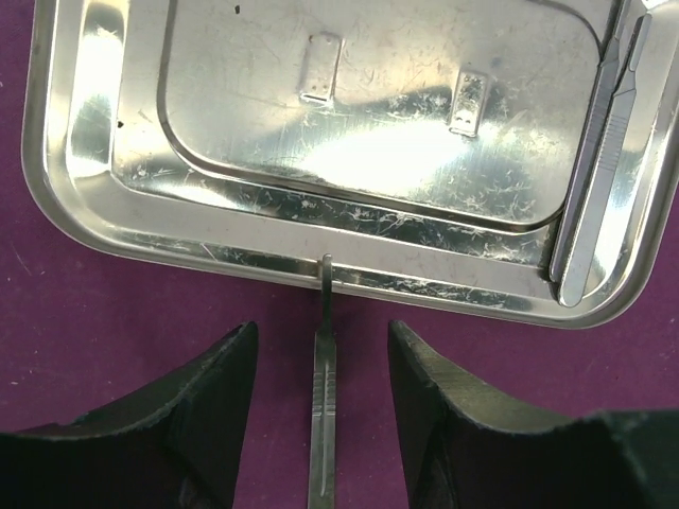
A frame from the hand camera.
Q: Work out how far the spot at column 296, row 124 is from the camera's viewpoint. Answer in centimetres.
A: 15.8 cm.
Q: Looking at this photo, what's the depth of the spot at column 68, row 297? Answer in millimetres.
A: 155 mm.
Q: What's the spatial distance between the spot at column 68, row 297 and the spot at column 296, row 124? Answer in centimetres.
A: 10.8 cm.
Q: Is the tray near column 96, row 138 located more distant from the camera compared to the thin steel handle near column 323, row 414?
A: No.
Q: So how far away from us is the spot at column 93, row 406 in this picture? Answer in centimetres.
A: 16.1 cm.
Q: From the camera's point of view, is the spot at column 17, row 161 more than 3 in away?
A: Yes.
